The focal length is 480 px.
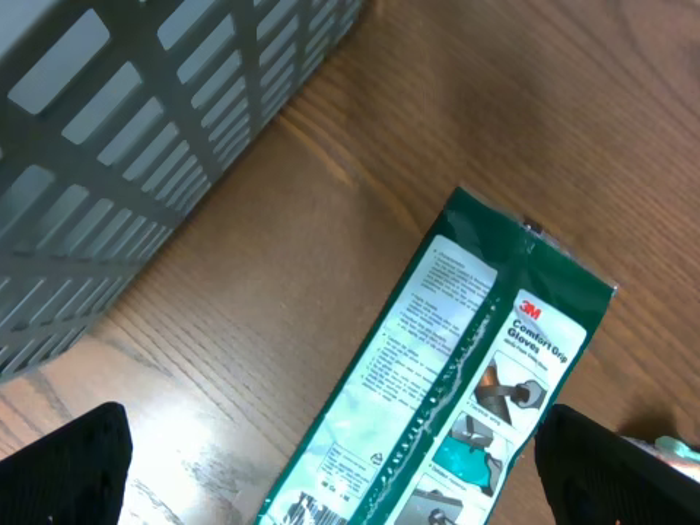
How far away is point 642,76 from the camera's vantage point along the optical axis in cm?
37.4

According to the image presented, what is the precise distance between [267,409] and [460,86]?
10.76 inches

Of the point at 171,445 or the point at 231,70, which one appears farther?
the point at 171,445

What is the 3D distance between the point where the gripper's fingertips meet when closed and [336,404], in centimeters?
23.3

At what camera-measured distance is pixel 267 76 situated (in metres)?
0.221

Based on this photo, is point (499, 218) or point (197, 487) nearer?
point (197, 487)

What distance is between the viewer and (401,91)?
13.91 inches

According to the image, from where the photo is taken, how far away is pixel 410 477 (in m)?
0.312

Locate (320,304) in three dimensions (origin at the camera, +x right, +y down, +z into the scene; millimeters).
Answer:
(-22, 29, 333)

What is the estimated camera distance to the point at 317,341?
33.0cm

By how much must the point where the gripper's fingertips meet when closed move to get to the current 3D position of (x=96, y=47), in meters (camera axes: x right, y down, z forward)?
(-0.052, -0.083, 0.009)

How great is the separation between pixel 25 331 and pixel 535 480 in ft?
1.077

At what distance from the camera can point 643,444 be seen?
0.342 metres

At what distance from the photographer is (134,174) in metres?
0.170

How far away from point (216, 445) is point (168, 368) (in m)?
0.062

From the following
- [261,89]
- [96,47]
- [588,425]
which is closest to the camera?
[588,425]

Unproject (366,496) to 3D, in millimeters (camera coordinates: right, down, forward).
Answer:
(11, 153, 309)

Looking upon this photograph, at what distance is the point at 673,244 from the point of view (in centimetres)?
36.3

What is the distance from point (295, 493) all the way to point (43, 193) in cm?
25.4

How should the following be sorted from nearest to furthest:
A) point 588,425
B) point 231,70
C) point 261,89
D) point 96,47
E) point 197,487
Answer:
point 588,425
point 96,47
point 231,70
point 261,89
point 197,487

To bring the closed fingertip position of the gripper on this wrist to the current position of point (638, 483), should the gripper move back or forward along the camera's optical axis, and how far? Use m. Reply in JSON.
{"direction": "back", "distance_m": 0.028}

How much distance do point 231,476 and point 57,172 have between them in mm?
255

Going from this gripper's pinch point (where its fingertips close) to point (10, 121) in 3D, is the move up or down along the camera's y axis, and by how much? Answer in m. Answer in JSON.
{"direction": "up", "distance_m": 0.064}

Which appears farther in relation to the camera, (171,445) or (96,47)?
(171,445)

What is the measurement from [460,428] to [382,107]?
0.233 metres

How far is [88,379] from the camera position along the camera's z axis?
1.027 ft

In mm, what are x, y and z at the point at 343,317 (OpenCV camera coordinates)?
(-5, 38, 334)
